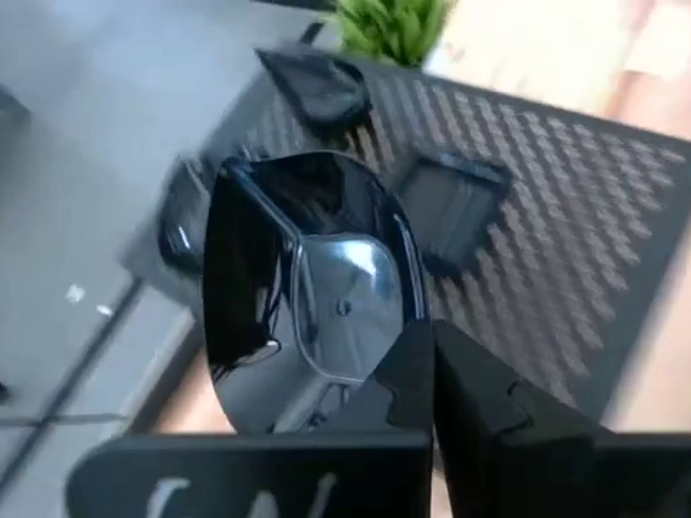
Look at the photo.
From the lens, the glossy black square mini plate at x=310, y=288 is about 0.5 feet away.
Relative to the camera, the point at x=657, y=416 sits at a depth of 1.0 feet.
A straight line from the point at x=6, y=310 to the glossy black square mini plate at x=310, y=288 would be 6.6 feet long.
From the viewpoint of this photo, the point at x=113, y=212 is 5.9 feet away.
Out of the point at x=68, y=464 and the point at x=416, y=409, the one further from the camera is the point at x=68, y=464.
